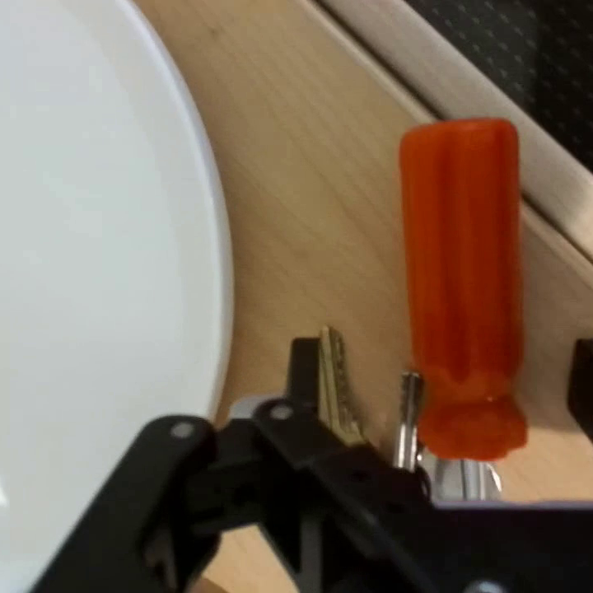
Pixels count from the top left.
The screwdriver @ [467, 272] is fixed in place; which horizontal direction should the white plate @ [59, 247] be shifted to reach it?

Right

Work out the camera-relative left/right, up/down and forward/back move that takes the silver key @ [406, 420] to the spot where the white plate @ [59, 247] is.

Left 0.120 m / up 0.054 m / forward 0.037 m

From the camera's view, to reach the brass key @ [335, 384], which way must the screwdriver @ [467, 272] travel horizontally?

Left

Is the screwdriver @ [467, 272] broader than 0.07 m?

Nope

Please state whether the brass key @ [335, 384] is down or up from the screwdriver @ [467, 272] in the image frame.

Down

